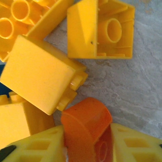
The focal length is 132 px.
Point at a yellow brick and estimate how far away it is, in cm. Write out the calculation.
Position in the image: (40, 74)
Endpoints: (10, 54), (75, 95)
Size in the image = √((75 − 10)² + (95 − 54)²) = 77 px
Actual size ≈ 4.6 cm
Distance from the camera = focal length × actual size ÷ size in the image = 132 × 4.6 ÷ 77 = 7.9 cm
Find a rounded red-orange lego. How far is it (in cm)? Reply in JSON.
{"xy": [85, 125], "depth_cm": 7.5}
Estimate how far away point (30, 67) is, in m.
0.074
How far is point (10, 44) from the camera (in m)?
0.088
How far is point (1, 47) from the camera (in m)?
0.088
